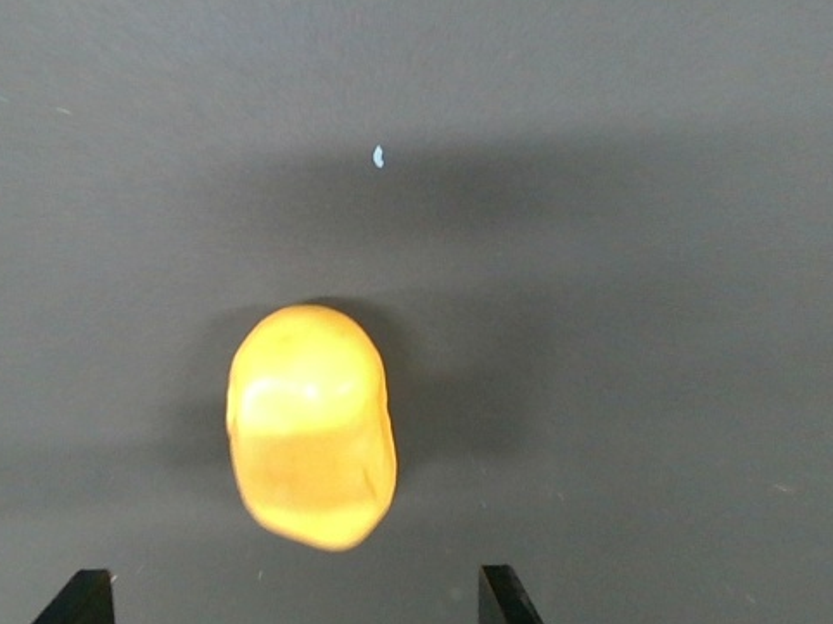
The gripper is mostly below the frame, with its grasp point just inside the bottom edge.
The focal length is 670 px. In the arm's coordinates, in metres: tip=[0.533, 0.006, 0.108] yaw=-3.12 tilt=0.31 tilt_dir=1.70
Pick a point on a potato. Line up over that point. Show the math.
Potato: at (310, 426)
Spot straight below the gripper: (301, 496)
Gap right in the image: about 0.004 m
Gap up in the image: about 0.024 m
Image right, in the arm's axes = (cos(yaw), sin(yaw)) = (cos(-3.12), sin(-3.12)) = (-1.000, -0.022)
Image up, in the arm's axes = (-sin(yaw), cos(yaw)) = (0.022, -1.000)
Move = gap right * image right + gap up * image up = 0.004 * (-1.000, -0.022) + 0.024 * (0.022, -1.000) = (-0.003, -0.024) m
Target = tip + move = (0.533, 0.006) + (-0.003, -0.024) = (0.530, -0.018) m
Distance to move = sqrt((-0.003)^2 + (-0.024)^2) = 0.024 m
Lined up before moving (within 0.02 m)? 0.024 >= 0.02, so no
